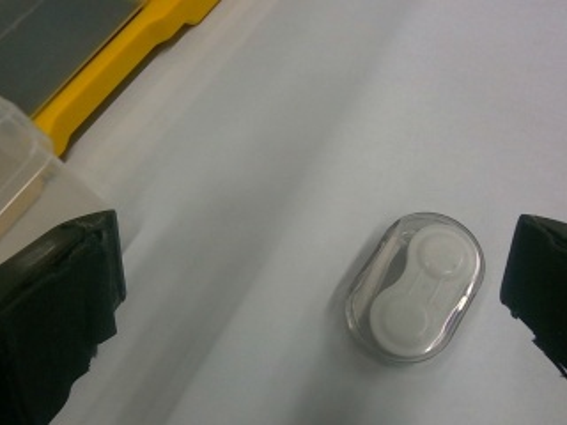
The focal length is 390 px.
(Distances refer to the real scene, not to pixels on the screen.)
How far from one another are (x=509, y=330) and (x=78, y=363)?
0.158 m

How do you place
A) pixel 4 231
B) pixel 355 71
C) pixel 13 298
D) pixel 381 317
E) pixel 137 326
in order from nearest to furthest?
pixel 13 298 < pixel 381 317 < pixel 137 326 < pixel 4 231 < pixel 355 71

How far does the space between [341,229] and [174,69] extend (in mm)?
144

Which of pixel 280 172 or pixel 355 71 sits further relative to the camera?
pixel 355 71

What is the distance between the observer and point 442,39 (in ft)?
0.743

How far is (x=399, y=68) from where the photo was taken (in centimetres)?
22.0

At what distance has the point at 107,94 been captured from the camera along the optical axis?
217mm

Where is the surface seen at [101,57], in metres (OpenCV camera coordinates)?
(-0.100, -0.086, 0.210)

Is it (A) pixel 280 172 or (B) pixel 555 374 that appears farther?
(A) pixel 280 172

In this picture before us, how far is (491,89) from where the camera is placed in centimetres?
20.9

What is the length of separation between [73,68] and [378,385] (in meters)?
0.214

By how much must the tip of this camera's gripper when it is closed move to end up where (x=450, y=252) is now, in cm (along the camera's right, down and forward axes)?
(5.9, 0.8, 4.0)

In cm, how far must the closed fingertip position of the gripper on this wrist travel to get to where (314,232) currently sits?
6.9

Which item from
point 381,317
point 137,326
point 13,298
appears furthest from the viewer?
point 137,326

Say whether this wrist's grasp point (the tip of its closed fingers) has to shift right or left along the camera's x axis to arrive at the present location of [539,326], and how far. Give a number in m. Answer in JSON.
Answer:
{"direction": "right", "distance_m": 0.045}

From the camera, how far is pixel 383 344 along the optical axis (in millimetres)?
142

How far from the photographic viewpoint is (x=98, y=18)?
0.202 meters

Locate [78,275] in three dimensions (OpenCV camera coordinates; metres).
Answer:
(-0.038, 0.012, 0.070)

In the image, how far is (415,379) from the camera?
6.02 inches

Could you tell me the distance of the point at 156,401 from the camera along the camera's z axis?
157 mm

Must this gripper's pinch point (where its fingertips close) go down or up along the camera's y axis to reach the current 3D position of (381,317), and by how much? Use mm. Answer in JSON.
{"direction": "down", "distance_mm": 32}

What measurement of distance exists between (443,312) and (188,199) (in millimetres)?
128

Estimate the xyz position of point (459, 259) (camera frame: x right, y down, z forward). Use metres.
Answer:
(0.070, 0.019, 0.153)

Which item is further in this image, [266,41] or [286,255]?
[266,41]

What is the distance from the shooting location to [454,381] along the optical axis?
15.1cm

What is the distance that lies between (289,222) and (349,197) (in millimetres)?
32

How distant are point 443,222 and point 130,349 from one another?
5.71 inches
